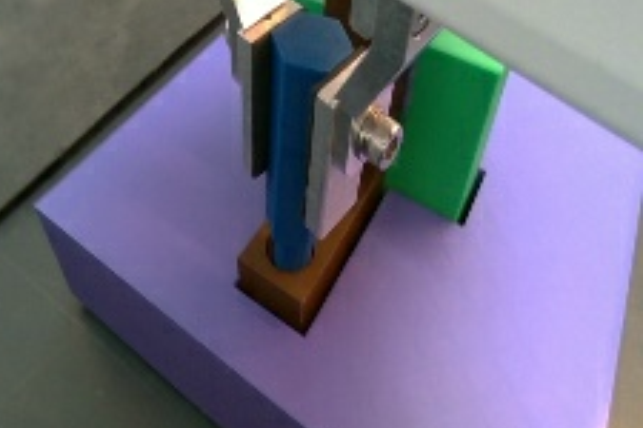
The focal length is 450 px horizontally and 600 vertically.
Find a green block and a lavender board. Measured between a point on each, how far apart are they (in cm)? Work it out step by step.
Green block: pixel (455, 87), depth ≈ 16.4 cm
Lavender board: pixel (447, 406), depth ≈ 15.1 cm
Difference across the image ≈ 8.6 cm
Depth difference = 16.4 - 15.1 = 1.3 cm
Total distance = √(difference across the image² + depth difference²) = √(8.6² + 1.3²) = 8.7 cm
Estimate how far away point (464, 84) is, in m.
0.162
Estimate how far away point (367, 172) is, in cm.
18.8
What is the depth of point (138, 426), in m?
0.207
